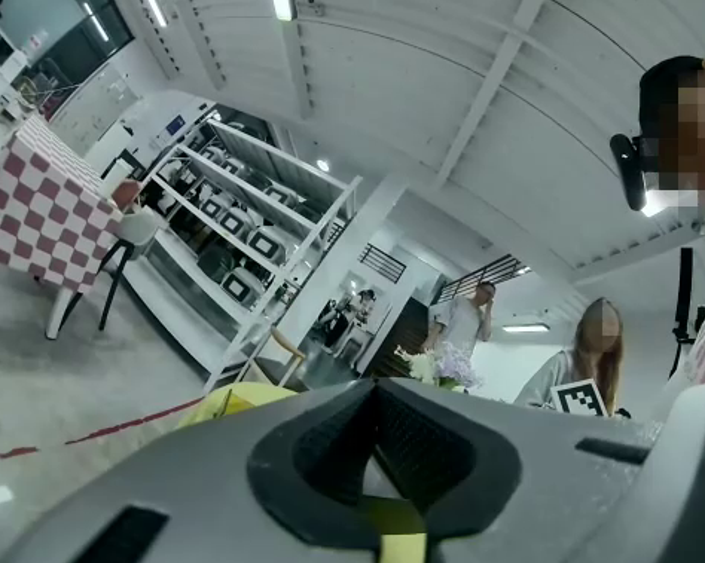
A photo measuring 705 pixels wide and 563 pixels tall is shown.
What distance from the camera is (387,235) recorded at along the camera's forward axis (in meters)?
7.44

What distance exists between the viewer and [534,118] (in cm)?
120.4

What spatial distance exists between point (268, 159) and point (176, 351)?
6.751 feet

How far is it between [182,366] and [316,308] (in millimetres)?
1276

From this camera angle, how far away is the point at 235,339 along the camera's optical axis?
1.57 m

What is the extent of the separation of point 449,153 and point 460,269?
560.5 centimetres

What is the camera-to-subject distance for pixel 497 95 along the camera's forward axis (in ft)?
4.12

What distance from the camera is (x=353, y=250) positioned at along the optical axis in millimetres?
2305

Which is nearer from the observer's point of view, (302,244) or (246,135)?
(302,244)

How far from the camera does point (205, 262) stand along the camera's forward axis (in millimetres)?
1903

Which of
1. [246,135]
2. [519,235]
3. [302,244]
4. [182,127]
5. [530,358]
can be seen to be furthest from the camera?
[182,127]

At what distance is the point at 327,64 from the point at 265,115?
1.49 m

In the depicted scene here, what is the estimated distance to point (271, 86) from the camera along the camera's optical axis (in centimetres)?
256.9

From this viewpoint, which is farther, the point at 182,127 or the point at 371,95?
the point at 182,127

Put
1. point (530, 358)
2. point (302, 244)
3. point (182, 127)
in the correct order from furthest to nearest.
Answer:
point (182, 127)
point (530, 358)
point (302, 244)

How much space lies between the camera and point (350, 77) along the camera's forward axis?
191.9 centimetres

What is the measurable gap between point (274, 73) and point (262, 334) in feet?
10.88

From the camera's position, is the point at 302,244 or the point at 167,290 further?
the point at 167,290

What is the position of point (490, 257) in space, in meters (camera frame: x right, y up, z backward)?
(3.718, 0.629, -5.435)

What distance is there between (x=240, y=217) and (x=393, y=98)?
6.422ft

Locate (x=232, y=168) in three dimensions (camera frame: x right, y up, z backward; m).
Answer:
(-1.335, 1.224, -2.183)

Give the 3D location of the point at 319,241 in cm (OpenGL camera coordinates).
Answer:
(-30.7, 36.4, -202.5)

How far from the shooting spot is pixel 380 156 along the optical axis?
2542mm
